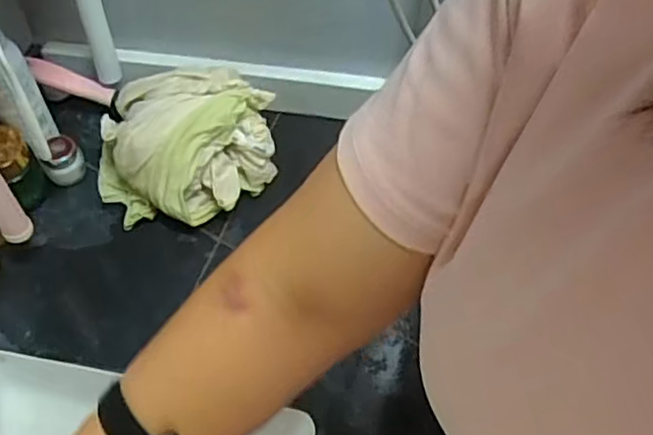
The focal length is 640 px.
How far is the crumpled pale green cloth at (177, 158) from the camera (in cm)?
62.2
